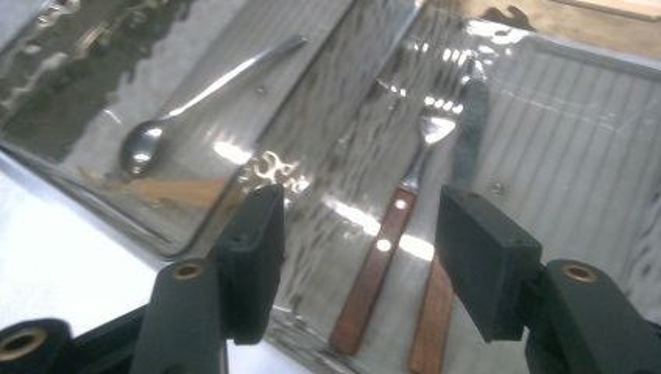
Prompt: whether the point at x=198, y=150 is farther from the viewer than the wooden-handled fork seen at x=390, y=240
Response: Yes.

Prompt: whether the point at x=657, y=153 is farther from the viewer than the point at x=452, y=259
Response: Yes.

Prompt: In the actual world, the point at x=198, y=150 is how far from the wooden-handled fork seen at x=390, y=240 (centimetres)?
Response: 15.8

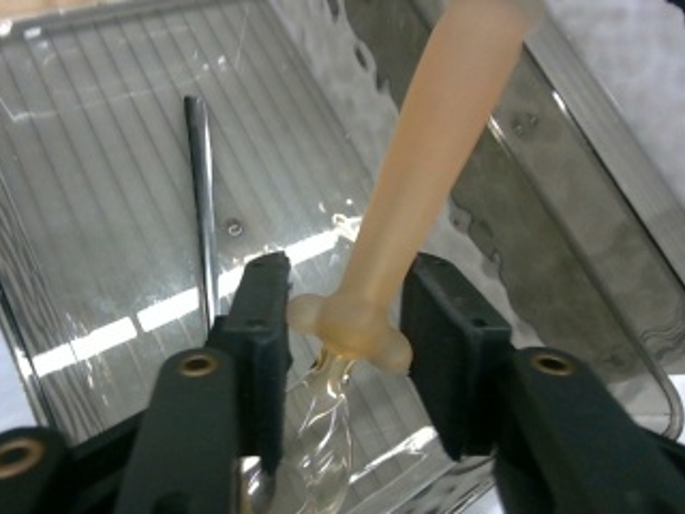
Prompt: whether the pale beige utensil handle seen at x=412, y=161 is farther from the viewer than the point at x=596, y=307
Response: No.

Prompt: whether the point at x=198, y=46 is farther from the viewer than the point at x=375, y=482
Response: Yes.

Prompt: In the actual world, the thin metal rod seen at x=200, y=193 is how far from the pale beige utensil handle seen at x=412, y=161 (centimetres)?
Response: 13.6

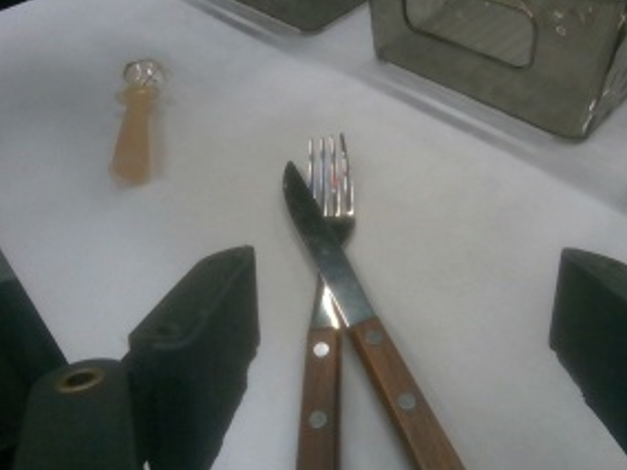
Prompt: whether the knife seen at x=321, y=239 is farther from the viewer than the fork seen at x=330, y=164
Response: No.

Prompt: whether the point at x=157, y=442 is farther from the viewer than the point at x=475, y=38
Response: No.

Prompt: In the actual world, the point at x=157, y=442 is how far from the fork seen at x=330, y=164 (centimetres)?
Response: 20.2

